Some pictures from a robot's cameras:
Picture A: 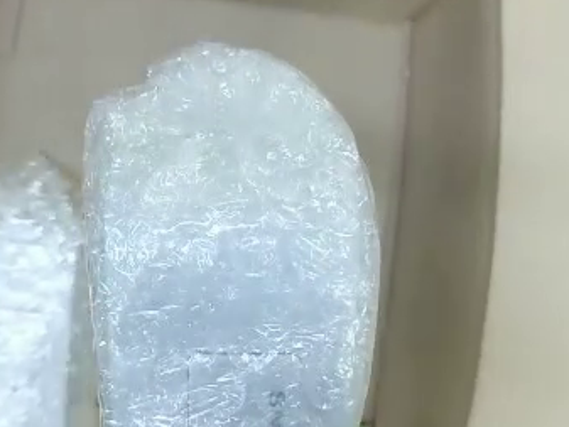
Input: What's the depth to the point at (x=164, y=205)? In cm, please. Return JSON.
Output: {"estimate_cm": 10.1}
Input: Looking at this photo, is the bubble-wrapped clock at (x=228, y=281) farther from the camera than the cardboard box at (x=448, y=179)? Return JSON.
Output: {"estimate": false}
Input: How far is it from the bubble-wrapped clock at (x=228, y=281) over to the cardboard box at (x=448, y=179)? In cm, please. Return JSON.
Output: {"estimate_cm": 18.1}
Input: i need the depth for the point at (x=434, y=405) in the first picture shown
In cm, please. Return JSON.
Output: {"estimate_cm": 24.6}
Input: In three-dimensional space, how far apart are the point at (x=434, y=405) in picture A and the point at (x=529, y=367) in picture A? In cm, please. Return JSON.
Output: {"estimate_cm": 4.8}
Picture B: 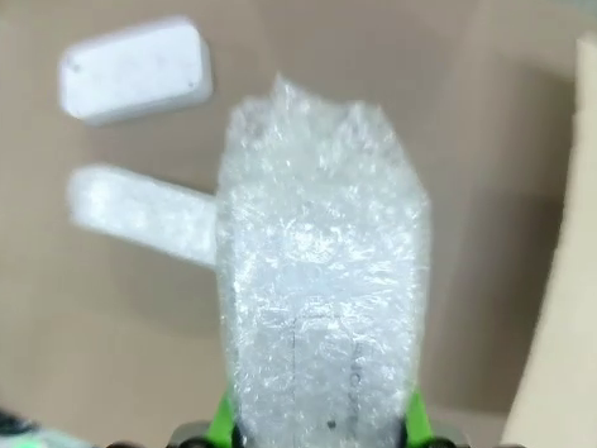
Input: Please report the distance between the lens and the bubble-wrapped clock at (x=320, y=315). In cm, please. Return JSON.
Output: {"estimate_cm": 10.5}
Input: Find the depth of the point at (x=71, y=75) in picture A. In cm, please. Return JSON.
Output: {"estimate_cm": 29.8}
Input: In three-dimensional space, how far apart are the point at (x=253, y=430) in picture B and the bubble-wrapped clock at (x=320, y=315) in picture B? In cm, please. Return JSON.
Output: {"estimate_cm": 3.7}
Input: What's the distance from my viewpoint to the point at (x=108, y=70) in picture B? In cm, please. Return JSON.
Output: {"estimate_cm": 37.9}
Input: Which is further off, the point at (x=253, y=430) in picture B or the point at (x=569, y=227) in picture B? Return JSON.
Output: {"estimate": "point at (x=569, y=227) in picture B"}
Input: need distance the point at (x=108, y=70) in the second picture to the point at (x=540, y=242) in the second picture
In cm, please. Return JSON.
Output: {"estimate_cm": 44.6}
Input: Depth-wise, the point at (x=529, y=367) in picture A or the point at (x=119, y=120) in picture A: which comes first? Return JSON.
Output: {"estimate": "point at (x=119, y=120) in picture A"}
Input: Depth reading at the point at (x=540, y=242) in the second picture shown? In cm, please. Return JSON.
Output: {"estimate_cm": 41.7}
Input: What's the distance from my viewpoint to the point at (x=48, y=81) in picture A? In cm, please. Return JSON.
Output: {"estimate_cm": 29.6}
